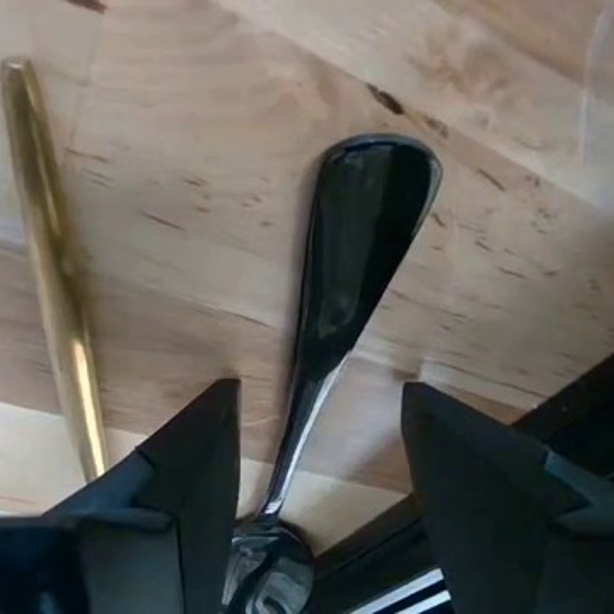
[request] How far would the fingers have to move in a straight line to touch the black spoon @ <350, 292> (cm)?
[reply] 3
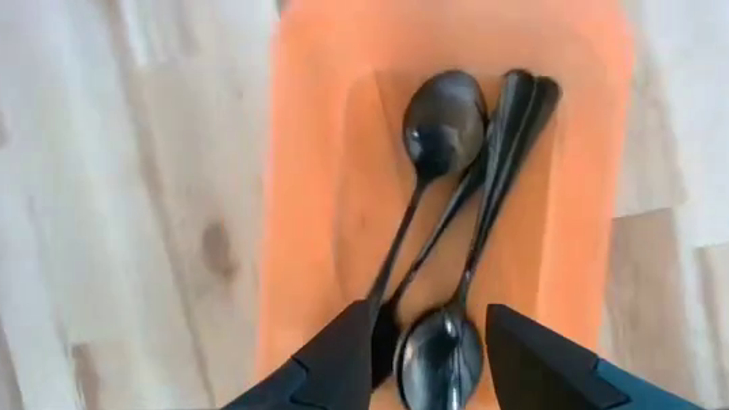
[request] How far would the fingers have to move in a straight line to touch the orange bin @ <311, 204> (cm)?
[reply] 14
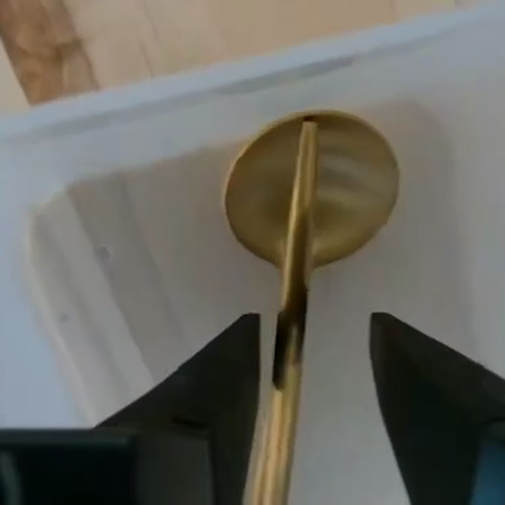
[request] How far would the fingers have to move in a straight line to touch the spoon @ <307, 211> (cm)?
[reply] 3
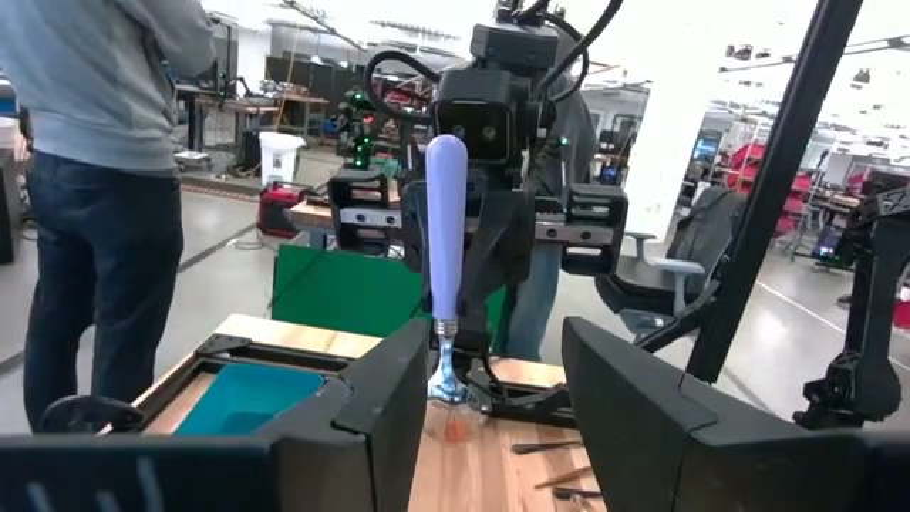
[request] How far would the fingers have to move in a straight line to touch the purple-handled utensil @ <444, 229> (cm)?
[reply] 11
